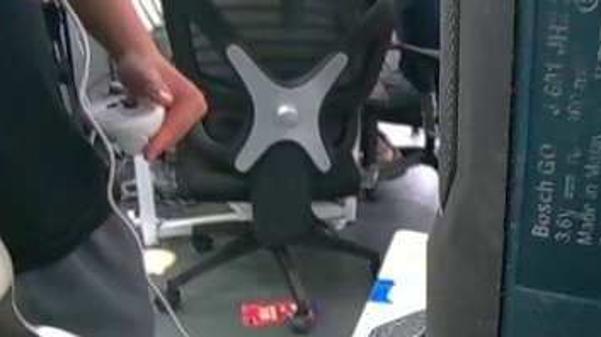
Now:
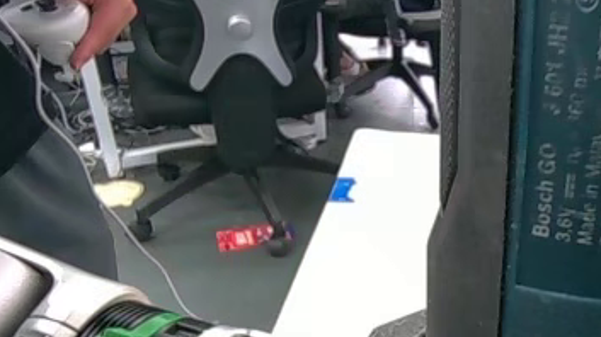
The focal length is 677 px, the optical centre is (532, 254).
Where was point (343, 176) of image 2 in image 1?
[383, 277]
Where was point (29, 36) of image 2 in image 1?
[110, 131]
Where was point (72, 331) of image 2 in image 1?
out of view
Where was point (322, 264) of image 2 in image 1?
out of view
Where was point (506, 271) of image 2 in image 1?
on the gripper
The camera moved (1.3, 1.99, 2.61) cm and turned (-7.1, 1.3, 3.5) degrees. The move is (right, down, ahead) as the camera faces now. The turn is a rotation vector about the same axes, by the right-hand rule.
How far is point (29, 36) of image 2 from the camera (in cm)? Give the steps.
Match in image 1: (110, 131)
Lens distortion: too large to triangulate
Depth ~ 55.1 cm
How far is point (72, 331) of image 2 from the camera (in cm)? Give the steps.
Match in image 1: out of view, so can't triangulate
Depth ~ 23.8 cm
